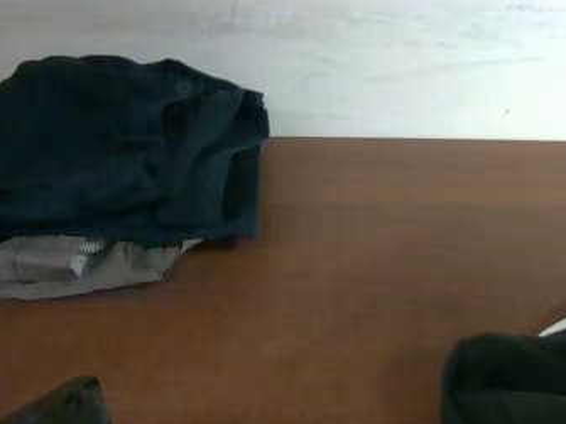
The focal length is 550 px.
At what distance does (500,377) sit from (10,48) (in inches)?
24.07

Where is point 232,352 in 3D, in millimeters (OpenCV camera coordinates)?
(-29, 86, 347)

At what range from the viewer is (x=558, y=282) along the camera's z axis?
37.3 centimetres

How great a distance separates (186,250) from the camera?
0.448m

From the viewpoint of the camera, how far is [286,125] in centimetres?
63.6

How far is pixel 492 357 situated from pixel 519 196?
25.6 centimetres

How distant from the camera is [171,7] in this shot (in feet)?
1.940

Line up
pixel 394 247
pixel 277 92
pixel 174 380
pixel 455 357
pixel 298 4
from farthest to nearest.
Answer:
pixel 277 92, pixel 298 4, pixel 394 247, pixel 174 380, pixel 455 357

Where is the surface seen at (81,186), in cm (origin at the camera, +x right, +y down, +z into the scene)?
(-13.1, -1.7, 39.3)

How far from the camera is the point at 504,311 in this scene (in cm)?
35.3

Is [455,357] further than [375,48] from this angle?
No

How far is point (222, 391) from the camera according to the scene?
321 mm

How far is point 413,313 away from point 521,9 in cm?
35.4

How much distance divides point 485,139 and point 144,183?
15.22 inches

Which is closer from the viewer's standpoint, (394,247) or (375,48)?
(394,247)

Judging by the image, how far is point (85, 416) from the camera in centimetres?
9.5

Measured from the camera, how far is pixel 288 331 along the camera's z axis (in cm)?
35.8

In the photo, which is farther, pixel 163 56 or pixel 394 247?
pixel 163 56

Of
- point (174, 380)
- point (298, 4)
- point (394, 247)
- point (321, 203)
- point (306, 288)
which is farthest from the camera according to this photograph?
point (298, 4)

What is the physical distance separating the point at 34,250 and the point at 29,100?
209mm

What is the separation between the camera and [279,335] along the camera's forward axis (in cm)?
35.6

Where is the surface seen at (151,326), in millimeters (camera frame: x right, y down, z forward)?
(-83, 74, 375)

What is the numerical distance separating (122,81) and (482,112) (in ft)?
1.215
